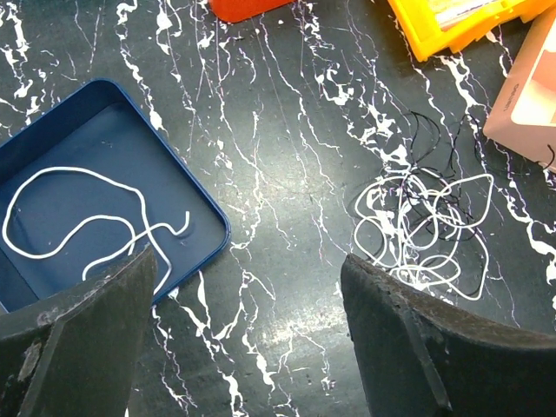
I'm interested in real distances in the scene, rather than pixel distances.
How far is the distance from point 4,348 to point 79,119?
0.337 meters

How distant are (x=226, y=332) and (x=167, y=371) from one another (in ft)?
0.216

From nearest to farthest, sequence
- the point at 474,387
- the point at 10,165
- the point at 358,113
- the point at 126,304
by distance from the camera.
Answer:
the point at 474,387, the point at 126,304, the point at 10,165, the point at 358,113

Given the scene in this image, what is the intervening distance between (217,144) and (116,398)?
0.294 m

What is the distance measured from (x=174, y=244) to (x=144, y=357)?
0.359 feet

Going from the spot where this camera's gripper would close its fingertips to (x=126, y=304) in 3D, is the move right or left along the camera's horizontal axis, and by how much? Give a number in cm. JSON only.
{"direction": "left", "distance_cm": 3.4}

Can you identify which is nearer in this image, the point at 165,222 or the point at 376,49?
the point at 165,222

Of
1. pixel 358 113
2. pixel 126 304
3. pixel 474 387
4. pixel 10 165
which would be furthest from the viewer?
pixel 358 113

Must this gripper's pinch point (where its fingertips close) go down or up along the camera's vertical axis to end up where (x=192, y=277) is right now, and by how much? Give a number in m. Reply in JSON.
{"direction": "down", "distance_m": 0.047}

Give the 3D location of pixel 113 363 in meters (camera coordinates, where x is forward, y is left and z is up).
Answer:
(0.102, 0.046, -0.044)

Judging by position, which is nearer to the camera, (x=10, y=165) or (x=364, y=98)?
(x=10, y=165)

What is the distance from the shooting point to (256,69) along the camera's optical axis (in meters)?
0.388

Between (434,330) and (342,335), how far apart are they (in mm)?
309

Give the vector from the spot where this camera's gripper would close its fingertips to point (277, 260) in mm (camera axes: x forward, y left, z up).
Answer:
(219, -12, -31)

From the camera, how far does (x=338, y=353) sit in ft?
1.196

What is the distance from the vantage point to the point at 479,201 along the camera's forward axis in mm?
399

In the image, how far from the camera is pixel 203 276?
358 mm

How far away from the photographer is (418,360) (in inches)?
3.23

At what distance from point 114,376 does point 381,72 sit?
388 millimetres

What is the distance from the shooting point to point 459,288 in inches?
15.19

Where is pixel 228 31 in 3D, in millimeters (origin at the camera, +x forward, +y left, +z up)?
(389, 51, 184)

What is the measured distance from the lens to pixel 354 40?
0.404 meters

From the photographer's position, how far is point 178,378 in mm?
344

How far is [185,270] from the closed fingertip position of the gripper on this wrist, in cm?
22.1

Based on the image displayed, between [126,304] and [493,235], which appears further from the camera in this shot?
[493,235]

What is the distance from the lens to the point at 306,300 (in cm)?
36.7

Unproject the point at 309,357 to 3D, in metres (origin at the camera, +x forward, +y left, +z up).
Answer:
(0.361, -0.030, -0.143)
